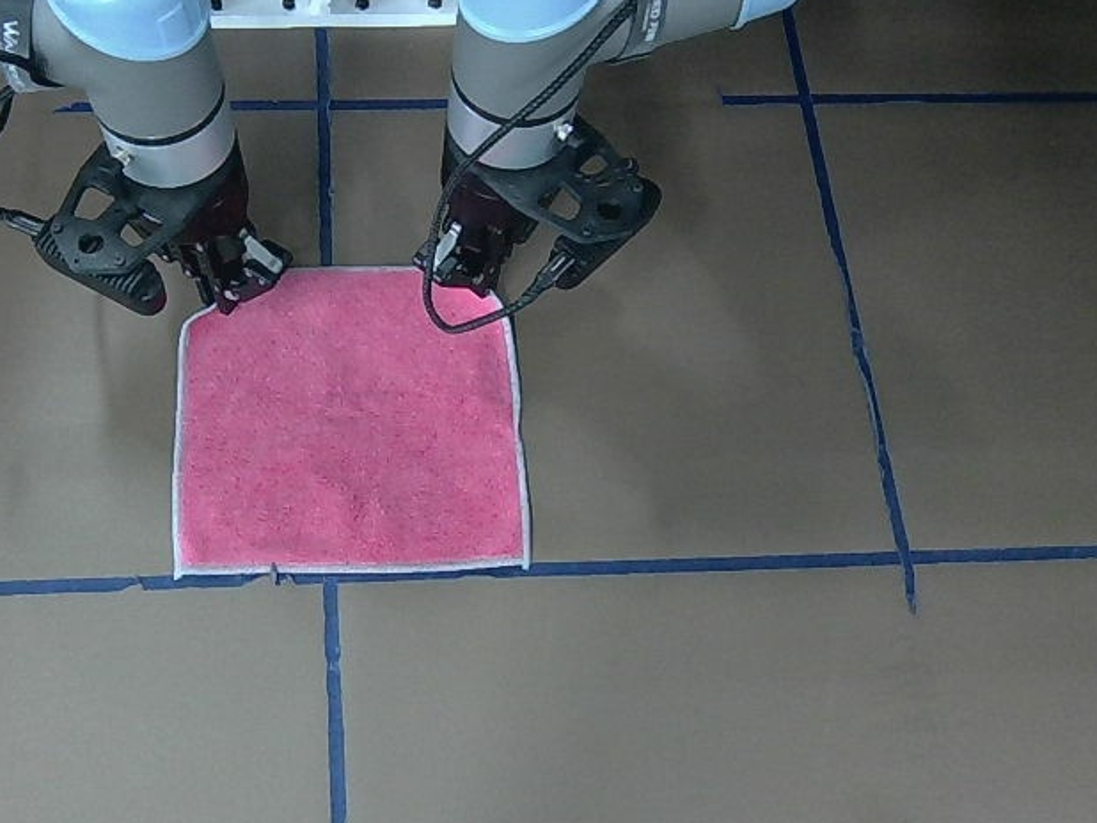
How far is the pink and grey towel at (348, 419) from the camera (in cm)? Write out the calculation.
Edges: (174, 427), (522, 411)
Real span ≈ 24.9 cm
Apparent span = √((522 − 174)² + (427 − 411)²) = 348 px
Focal length ≈ 1230 px
Depth = focal length × real span ÷ apparent span = 1230 × 24.9 ÷ 348 = 88.0 cm
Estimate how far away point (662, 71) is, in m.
1.019
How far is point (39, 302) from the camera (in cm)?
91.3
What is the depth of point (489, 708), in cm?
80.2
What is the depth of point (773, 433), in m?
0.889
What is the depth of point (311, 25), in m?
1.023
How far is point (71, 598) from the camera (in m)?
0.817
